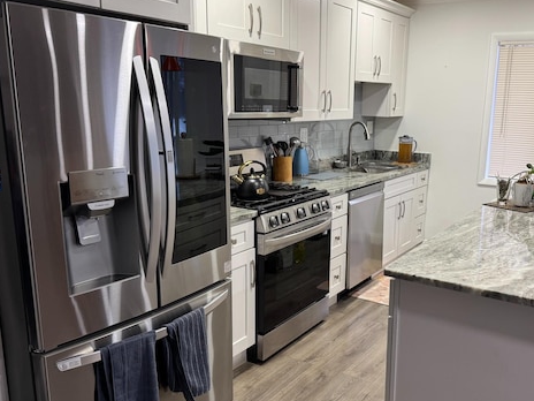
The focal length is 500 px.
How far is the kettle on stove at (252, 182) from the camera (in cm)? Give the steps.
Edges: (249, 160), (249, 199)
Physical span ≈ 24.0 cm
Span in the image = 199 − 160 = 39 px
Distance = focal length × physical span ÷ span in the image = 500 × 24.0 ÷ 39 = 307.7 cm
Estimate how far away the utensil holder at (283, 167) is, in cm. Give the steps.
Edges: (282, 155), (282, 183)
Physical span ≈ 20.8 cm
Span in the image = 183 − 155 = 28 px
Distance = focal length × physical span ÷ span in the image = 500 × 20.8 ÷ 28 = 371.4 cm
